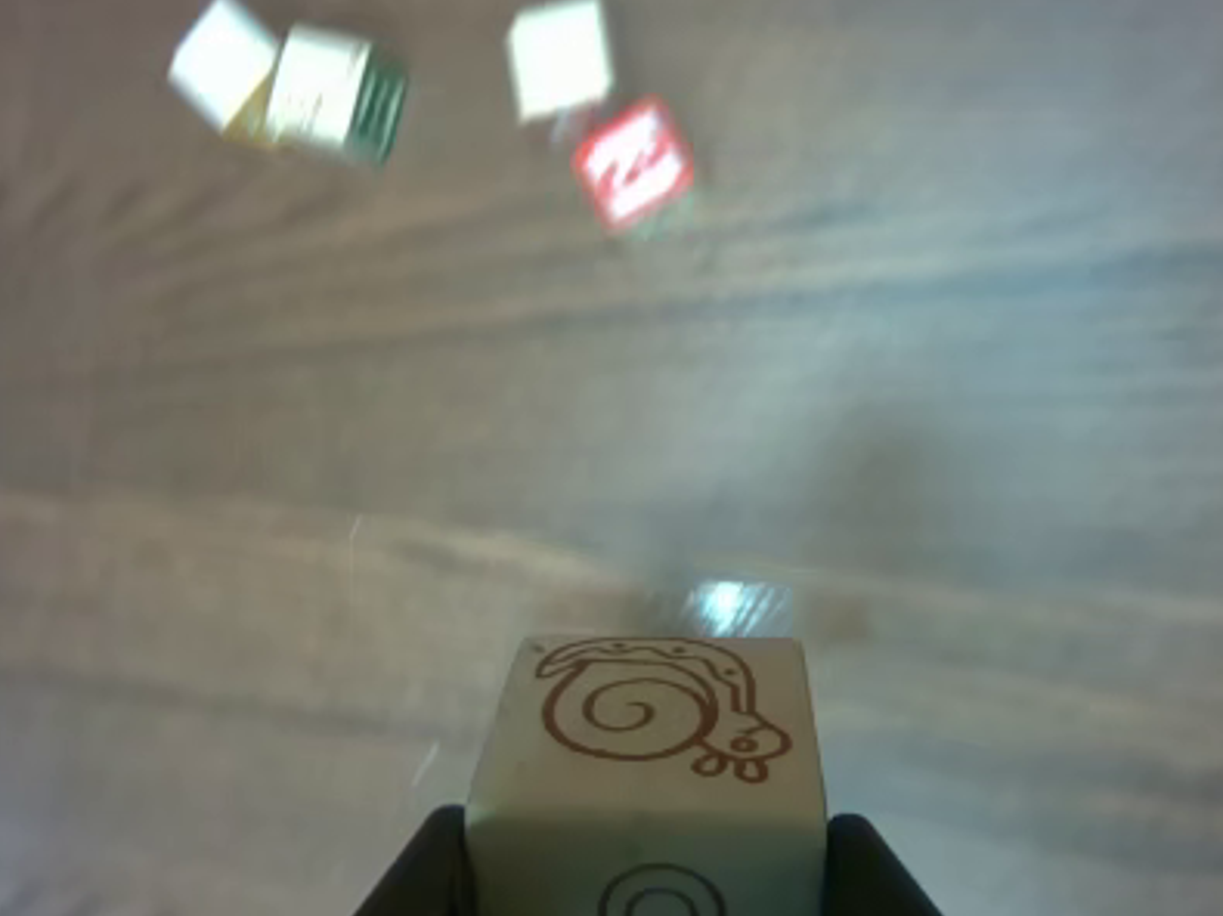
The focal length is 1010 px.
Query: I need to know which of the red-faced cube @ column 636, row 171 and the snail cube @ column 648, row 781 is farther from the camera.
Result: red-faced cube
